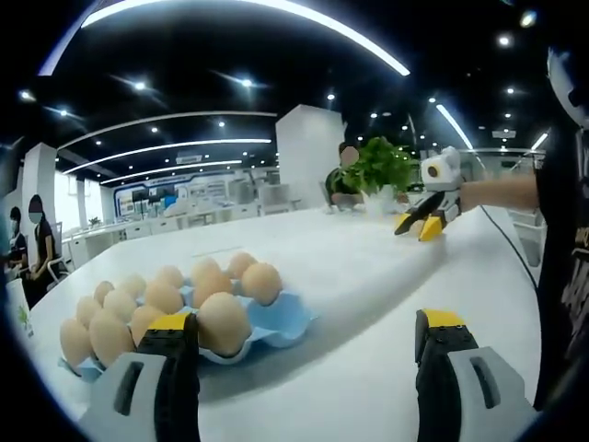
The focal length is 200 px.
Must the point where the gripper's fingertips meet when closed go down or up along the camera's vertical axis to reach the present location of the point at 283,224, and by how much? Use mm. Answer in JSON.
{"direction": "up", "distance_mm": 51}

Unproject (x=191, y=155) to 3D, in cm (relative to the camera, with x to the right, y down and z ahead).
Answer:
(-341.1, -212.8, 503.6)

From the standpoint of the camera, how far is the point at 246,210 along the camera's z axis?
2.809 meters

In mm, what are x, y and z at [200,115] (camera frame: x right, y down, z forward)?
(-2142, -2269, 3201)

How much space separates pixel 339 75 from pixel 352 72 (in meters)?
0.231

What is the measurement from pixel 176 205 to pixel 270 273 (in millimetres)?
2776

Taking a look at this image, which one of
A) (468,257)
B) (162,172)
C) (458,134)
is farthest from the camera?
(162,172)

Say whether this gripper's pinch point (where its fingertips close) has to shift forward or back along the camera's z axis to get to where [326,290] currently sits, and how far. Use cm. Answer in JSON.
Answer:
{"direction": "forward", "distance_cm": 4.1}

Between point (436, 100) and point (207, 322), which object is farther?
point (436, 100)

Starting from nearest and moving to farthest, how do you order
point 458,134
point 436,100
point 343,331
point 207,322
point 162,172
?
point 207,322 < point 343,331 < point 436,100 < point 458,134 < point 162,172

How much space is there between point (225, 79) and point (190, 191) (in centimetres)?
368.1

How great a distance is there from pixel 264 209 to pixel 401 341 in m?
2.971

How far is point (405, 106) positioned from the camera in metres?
3.273

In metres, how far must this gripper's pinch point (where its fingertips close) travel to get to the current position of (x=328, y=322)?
0.043

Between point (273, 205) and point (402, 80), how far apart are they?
10.729 feet

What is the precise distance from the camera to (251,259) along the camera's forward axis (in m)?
0.218

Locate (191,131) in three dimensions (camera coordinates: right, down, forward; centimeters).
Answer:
(-265.8, -223.1, 374.2)

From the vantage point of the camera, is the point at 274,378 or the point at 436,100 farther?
the point at 436,100

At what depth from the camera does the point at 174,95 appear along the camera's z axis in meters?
2.301

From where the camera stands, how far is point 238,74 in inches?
91.90

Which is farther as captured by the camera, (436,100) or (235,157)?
(235,157)

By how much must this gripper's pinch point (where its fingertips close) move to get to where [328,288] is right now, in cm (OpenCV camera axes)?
(2.5, 0.8, 4.6)

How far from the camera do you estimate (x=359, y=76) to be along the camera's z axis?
257.6 cm

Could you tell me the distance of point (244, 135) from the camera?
179.74 inches

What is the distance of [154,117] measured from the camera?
2601 millimetres

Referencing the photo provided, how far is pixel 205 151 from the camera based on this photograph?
5.045 m

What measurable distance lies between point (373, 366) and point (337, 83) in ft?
12.520
